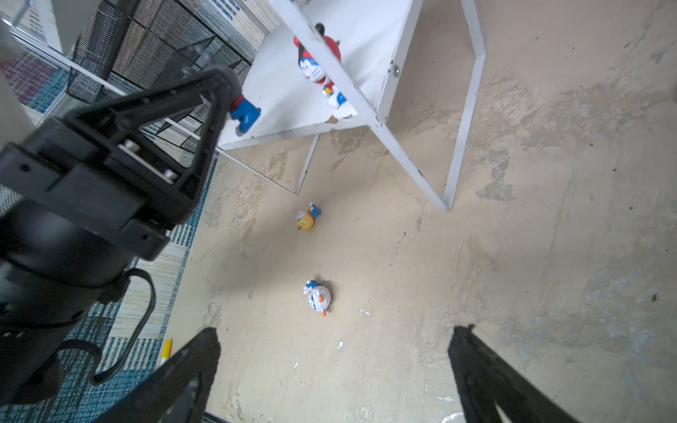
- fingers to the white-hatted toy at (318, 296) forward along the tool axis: 16.5cm
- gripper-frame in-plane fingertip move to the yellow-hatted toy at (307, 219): left 4.0cm, down 10.2cm
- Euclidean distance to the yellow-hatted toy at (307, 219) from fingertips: 29.8cm
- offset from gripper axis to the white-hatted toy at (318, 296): left 1.8cm, down 14.6cm
